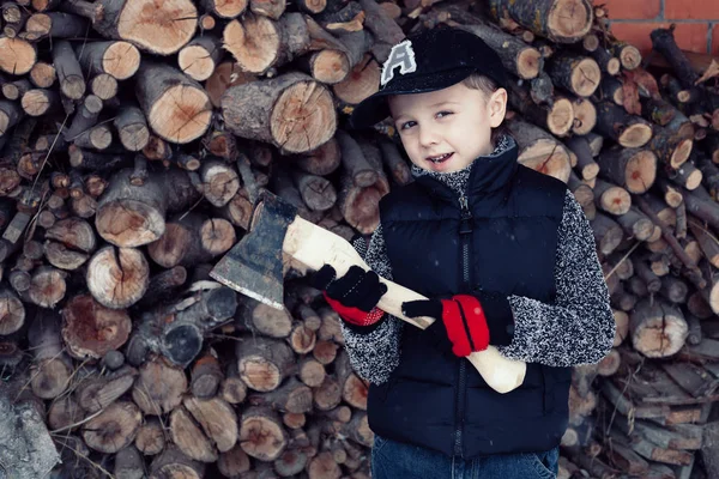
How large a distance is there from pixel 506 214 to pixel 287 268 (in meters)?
1.15

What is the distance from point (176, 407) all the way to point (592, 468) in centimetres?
174

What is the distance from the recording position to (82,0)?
8.89 feet

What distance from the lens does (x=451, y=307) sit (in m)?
1.75

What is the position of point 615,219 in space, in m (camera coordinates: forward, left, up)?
(3.17, -1.01, 0.08)

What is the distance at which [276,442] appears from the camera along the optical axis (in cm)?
300

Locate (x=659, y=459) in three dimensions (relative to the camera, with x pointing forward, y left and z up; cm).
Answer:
(336, -125, -92)

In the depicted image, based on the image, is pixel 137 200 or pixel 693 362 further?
pixel 693 362

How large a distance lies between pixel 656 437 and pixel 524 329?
75.3 inches

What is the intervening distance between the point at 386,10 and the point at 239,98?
813mm

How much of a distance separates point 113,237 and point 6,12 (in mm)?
786

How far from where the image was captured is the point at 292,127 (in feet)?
8.80

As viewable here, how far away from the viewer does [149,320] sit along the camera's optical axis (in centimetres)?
290

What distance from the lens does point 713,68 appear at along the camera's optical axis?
3268 mm

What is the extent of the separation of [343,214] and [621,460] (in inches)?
62.6

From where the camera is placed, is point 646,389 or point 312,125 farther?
point 646,389

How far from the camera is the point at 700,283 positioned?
10.6 feet

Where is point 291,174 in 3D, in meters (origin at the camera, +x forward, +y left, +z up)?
(3.03, 0.25, 0.25)

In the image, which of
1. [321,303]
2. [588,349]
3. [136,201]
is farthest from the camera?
[321,303]

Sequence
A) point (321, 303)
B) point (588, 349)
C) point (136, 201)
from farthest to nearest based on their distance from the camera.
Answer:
point (321, 303)
point (136, 201)
point (588, 349)

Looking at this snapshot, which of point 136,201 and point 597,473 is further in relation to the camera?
point 597,473

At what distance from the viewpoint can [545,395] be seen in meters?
1.89

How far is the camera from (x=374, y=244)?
206cm
